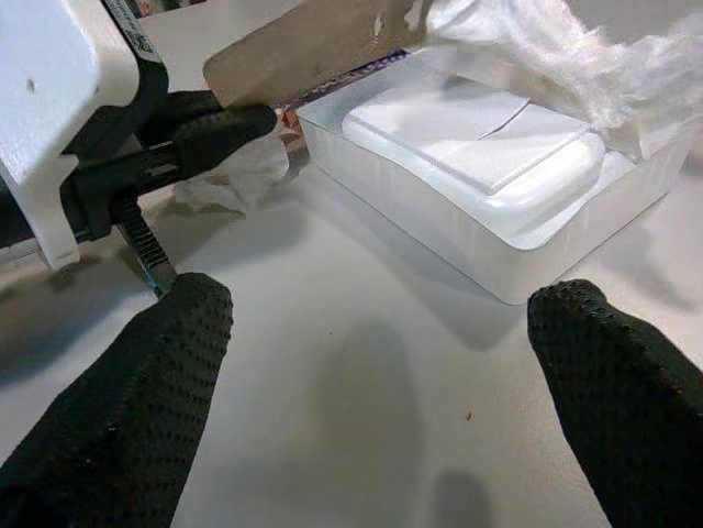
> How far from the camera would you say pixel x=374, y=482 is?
About 11.7 centimetres
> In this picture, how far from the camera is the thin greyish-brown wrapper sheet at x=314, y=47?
About 18.6 centimetres
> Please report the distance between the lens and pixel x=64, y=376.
About 16.2 centimetres
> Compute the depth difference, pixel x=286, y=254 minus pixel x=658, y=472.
About 12.9 centimetres
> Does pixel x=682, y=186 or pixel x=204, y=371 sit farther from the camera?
Pixel x=682, y=186
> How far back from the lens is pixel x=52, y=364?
About 16.8 centimetres
